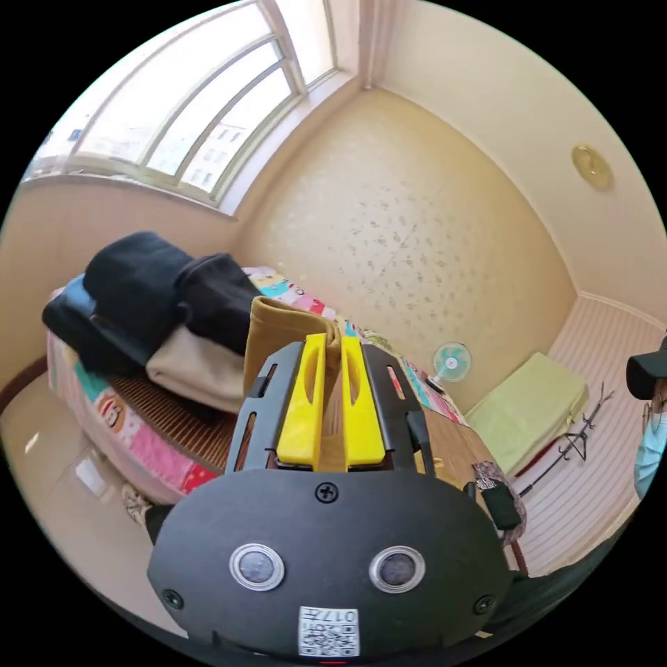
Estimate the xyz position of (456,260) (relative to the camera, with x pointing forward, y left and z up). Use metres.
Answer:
(1.735, -1.234, 0.833)

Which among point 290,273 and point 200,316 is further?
point 290,273

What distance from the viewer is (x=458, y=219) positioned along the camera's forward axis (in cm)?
161.2

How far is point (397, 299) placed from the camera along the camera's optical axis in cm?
188.9

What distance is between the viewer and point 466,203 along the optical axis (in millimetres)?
1549

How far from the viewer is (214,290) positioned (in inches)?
11.86

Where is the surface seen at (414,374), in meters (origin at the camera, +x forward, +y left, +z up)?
(1.795, -0.741, -0.327)

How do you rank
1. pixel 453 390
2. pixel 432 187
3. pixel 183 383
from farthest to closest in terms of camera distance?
pixel 453 390
pixel 432 187
pixel 183 383

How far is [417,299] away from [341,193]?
4.374ft

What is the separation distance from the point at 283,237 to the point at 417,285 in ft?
4.74

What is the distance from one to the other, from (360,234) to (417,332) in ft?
3.78

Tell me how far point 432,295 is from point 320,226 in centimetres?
132.0

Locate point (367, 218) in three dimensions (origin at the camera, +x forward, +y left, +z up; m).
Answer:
(1.710, -0.302, 1.196)

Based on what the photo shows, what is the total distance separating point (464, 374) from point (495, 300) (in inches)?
39.21

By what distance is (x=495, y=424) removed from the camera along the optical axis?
5.935 feet

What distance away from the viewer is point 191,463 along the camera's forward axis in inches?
10.60

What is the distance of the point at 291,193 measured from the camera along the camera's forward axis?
1.69 meters

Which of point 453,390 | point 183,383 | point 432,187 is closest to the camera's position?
point 183,383

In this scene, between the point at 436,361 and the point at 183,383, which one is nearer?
the point at 183,383

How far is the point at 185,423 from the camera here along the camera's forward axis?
32.6cm

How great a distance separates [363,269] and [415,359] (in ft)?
3.60

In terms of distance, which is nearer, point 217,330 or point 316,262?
point 217,330

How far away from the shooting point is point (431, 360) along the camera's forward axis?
2.05 meters
